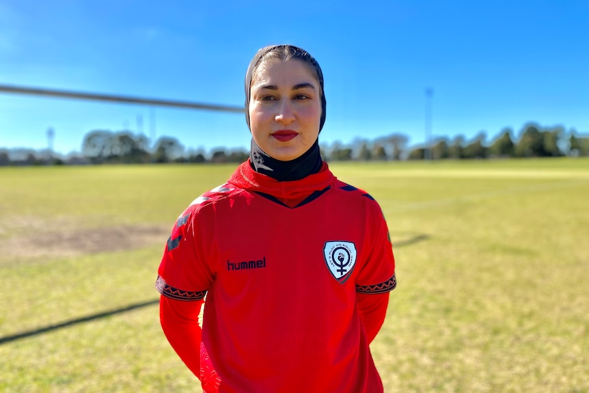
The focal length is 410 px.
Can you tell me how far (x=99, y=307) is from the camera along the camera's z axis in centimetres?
396

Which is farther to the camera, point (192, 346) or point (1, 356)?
point (1, 356)

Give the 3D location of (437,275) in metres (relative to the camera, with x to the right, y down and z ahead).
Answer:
(1.73, 0.96, 5.02)

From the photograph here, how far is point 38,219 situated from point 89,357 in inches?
327

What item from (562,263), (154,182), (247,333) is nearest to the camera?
(247,333)

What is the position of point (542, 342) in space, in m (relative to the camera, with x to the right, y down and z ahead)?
(1.90, 1.12, 3.17)

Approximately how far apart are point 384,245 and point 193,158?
5113 centimetres

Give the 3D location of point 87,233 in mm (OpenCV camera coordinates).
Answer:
(-3971, 709, 7969)

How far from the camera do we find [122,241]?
7.18m

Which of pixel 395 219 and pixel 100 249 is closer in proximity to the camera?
pixel 100 249

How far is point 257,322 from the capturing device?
3.85 ft

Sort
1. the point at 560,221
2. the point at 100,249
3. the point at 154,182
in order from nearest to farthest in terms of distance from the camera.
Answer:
the point at 100,249 < the point at 560,221 < the point at 154,182

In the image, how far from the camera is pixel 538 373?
2.74m

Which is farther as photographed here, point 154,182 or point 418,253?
point 154,182

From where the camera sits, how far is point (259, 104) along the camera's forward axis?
1139 mm

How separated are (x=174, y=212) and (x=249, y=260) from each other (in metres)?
10.2

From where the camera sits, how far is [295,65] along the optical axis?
1142 millimetres

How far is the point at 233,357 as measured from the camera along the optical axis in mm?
1195

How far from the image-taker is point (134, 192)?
57.4 ft

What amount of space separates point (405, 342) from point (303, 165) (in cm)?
252

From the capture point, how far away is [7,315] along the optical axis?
375 centimetres

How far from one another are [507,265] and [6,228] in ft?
30.3

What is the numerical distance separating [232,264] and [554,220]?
9.96 m
